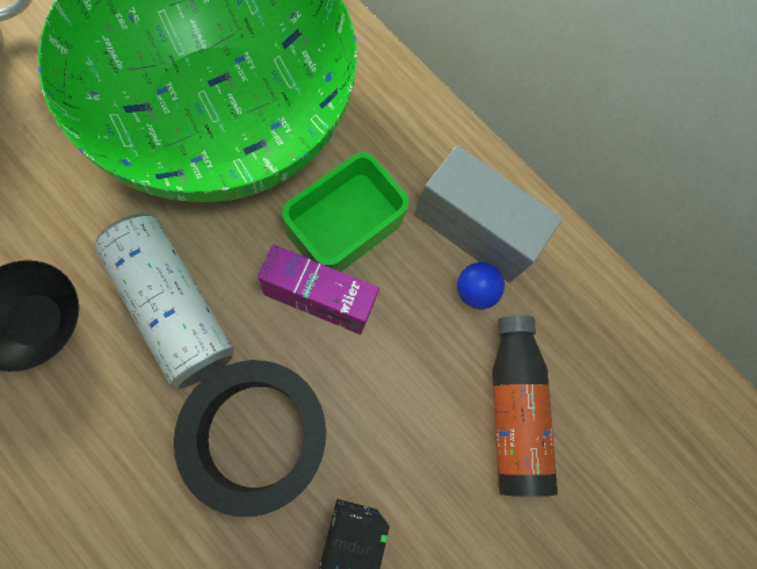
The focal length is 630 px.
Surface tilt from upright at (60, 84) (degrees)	15
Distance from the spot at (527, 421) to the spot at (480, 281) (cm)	11.4
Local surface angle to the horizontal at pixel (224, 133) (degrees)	0
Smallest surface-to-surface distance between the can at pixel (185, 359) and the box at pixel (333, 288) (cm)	4.2
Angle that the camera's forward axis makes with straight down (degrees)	14
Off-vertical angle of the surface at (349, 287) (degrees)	90
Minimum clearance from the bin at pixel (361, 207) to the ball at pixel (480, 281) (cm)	6.7
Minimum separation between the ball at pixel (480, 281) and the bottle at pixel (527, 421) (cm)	1.1
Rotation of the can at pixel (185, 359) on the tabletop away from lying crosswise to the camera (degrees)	57
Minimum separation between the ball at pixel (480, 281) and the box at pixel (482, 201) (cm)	0.4
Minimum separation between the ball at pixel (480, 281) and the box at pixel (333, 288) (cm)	7.0
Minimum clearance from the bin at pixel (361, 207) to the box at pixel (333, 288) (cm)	0.5
